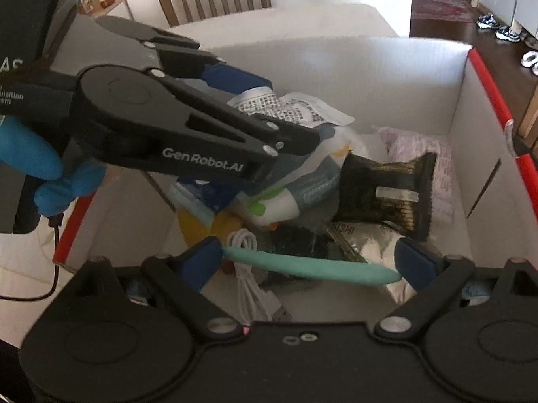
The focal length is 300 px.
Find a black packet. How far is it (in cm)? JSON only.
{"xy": [388, 194], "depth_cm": 17.7}
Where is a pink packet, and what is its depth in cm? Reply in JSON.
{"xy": [411, 142], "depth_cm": 22.1}
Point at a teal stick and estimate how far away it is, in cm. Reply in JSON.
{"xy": [313, 265], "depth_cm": 13.2}
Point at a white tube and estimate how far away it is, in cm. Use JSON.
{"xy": [277, 206], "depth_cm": 19.6}
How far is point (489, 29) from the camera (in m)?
1.935
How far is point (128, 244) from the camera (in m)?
0.189
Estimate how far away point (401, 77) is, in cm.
23.7
